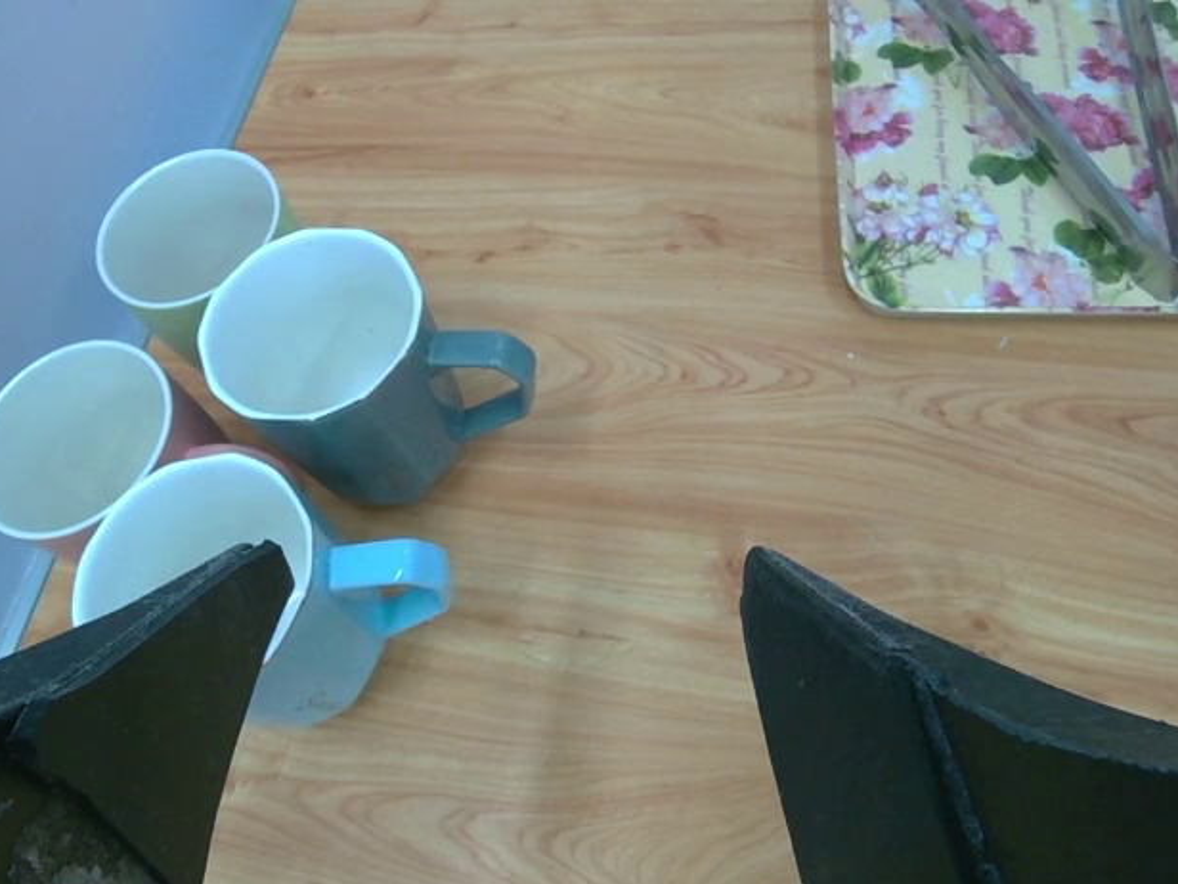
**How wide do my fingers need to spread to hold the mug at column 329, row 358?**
Approximately 0.077m

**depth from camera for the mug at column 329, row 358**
Approximately 0.351m

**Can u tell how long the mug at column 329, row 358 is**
Approximately 0.110m

